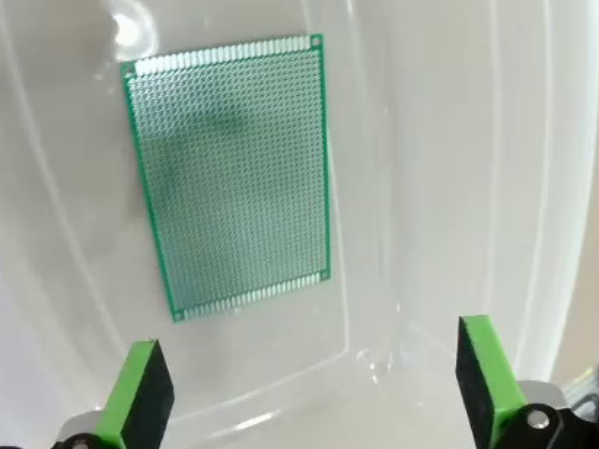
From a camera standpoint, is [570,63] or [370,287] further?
[370,287]

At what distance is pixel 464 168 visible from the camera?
20.5 centimetres

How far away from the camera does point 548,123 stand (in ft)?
0.513

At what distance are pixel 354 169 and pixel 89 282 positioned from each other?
0.129m

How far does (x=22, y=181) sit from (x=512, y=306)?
20.2 centimetres

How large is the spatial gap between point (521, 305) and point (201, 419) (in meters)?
0.176

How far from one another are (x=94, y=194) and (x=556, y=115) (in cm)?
17.0

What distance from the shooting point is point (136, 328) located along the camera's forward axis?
23.2 centimetres

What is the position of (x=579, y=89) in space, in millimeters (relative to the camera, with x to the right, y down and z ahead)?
(85, -39, 141)

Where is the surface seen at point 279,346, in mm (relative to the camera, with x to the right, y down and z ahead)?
(-10, 64, 273)

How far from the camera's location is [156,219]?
212 mm

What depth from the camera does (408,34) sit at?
198mm

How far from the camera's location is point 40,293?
0.669 feet

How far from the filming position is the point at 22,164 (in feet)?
0.586

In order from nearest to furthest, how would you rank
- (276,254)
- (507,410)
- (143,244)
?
(507,410) < (143,244) < (276,254)

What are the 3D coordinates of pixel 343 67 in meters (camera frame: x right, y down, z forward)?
(0.019, -0.066, 0.217)

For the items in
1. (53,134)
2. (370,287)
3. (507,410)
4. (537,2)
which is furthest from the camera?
(370,287)

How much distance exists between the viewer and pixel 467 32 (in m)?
0.170

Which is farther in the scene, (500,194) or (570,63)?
(500,194)

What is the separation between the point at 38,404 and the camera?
0.745 feet

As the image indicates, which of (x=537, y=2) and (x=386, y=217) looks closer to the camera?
(x=537, y=2)

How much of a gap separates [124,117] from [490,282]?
164 mm

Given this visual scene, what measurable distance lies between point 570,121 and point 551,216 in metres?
0.037
